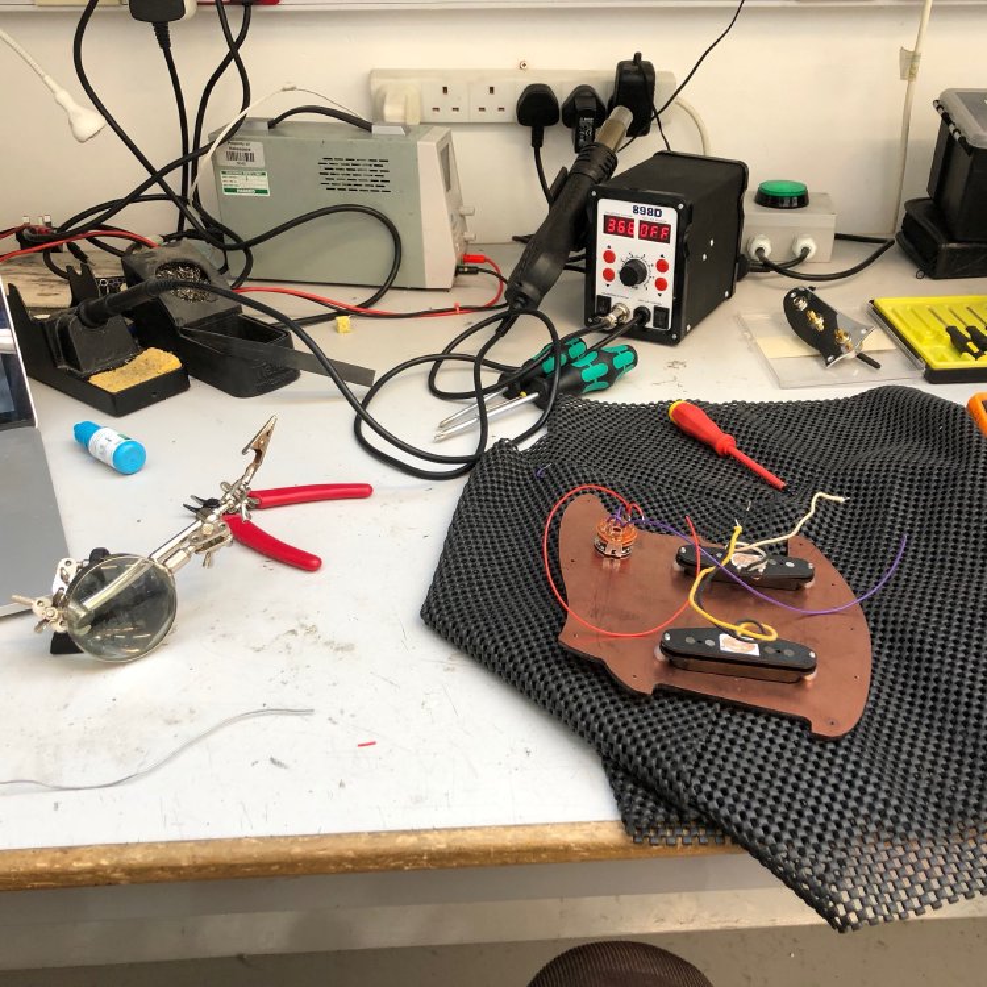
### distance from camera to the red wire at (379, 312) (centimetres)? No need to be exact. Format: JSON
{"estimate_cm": 169}

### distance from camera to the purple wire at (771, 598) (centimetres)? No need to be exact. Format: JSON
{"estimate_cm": 118}

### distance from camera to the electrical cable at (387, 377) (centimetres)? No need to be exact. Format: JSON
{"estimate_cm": 153}

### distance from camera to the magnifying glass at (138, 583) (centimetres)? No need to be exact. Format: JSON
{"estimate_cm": 117}

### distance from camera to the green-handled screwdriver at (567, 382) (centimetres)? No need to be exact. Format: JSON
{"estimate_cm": 150}

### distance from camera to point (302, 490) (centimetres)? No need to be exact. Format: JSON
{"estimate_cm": 135}

